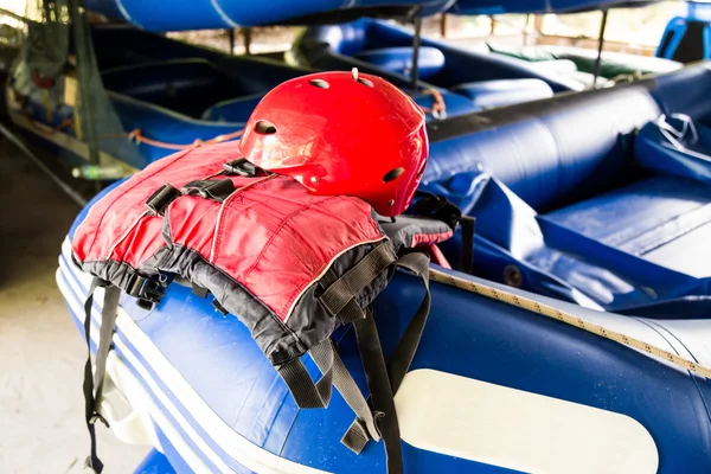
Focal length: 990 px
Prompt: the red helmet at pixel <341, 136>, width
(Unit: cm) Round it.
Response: 18 cm

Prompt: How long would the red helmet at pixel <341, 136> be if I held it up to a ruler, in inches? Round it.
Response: 10 in

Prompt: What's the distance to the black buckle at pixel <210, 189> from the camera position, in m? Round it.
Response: 1.37 m

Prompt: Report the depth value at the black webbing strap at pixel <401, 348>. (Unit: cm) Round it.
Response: 133 cm

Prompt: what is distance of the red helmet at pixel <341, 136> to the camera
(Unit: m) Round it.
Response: 1.42 m

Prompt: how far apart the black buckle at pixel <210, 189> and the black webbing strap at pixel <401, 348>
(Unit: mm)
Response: 343 mm

